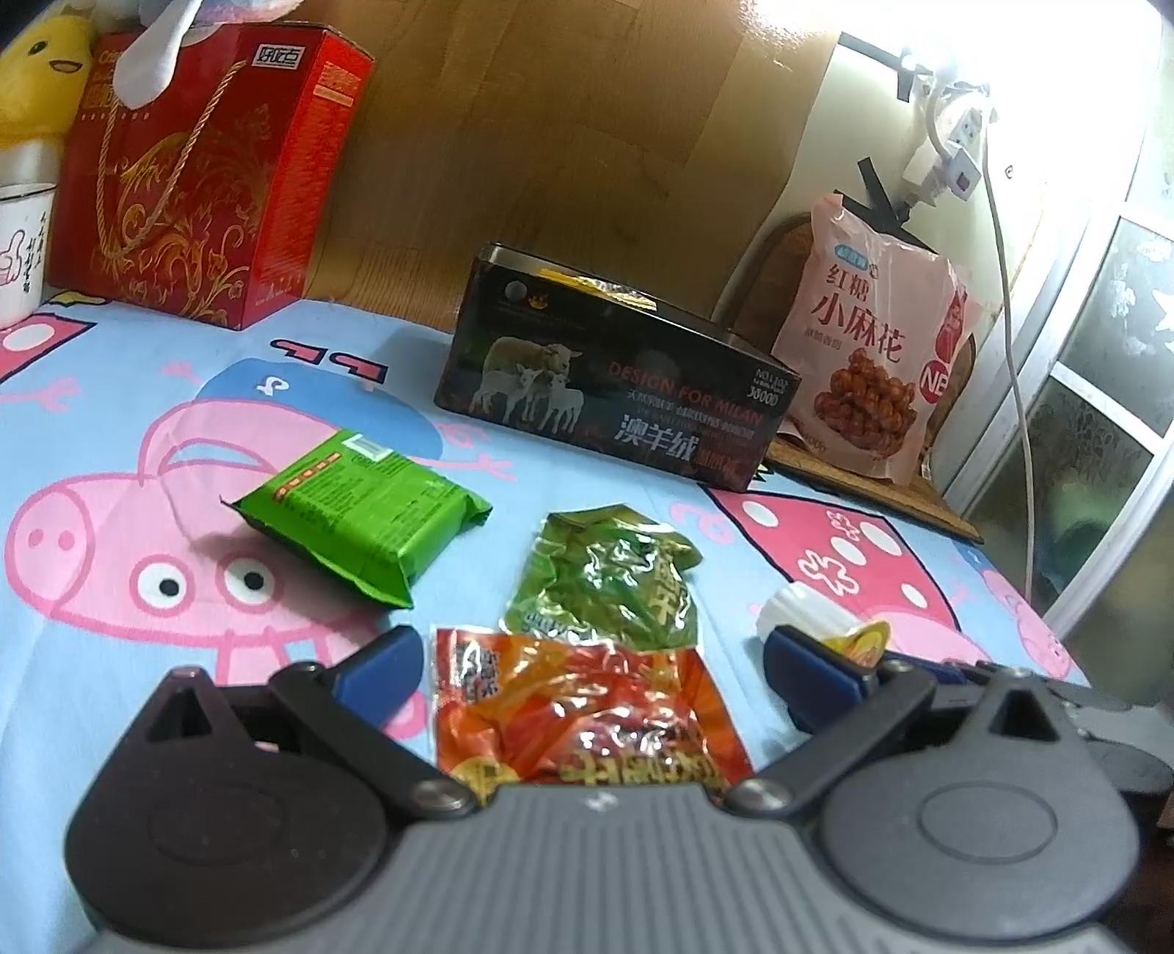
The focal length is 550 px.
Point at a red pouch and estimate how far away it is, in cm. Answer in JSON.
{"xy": [579, 712], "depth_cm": 14.3}
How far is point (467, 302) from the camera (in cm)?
26.0
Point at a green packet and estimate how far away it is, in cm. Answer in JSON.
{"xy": [360, 505], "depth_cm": 16.2}
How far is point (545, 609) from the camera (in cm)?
18.3
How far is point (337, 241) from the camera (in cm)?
37.0
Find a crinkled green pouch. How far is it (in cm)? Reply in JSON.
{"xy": [608, 579], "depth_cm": 19.8}
